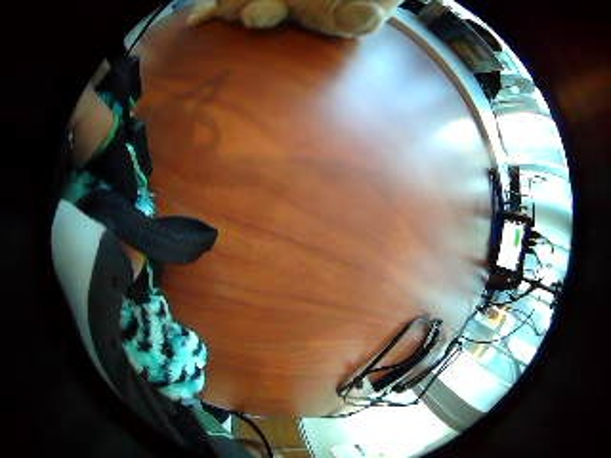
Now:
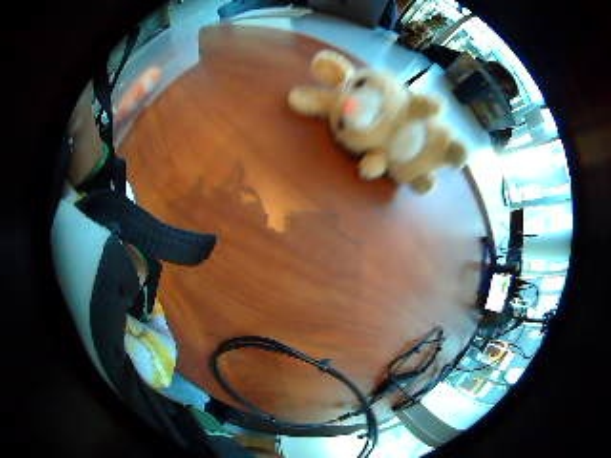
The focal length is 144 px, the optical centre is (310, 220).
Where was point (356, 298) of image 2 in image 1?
[219, 229]
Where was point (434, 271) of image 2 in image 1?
[428, 185]
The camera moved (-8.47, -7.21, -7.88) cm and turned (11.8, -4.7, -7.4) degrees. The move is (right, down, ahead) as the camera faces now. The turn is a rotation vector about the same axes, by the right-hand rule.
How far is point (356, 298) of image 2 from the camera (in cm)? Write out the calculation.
Match in image 1: (219, 229)
Lens distortion: too large to triangulate
Depth by eye ≈ 13.7 cm
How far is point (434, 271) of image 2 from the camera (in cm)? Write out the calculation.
Match in image 1: (428, 185)
Lens distortion: too large to triangulate
Depth by eye ≈ 16.0 cm
